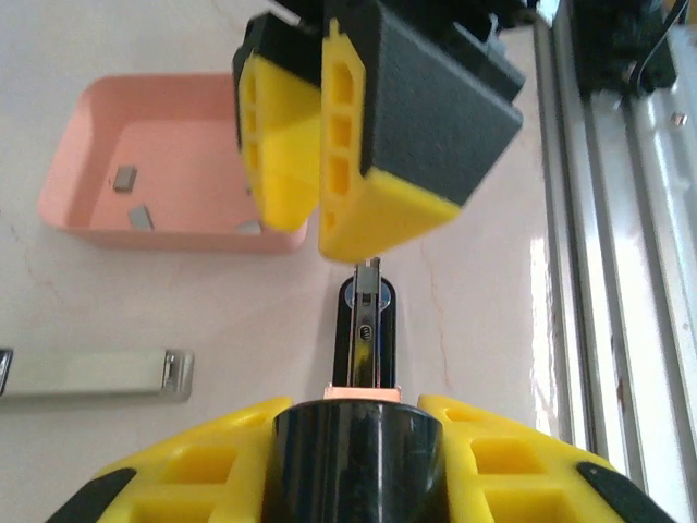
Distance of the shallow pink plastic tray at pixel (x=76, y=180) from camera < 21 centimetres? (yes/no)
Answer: No.
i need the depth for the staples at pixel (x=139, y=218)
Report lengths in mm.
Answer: It's 315 millimetres away.
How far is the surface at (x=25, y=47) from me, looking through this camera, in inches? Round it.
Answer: The surface at (x=25, y=47) sits about 16 inches away.
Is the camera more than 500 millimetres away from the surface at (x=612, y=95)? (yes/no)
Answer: No.
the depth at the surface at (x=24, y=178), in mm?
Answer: It's 344 millimetres away.
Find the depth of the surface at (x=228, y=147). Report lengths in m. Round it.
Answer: Approximately 0.34 metres.
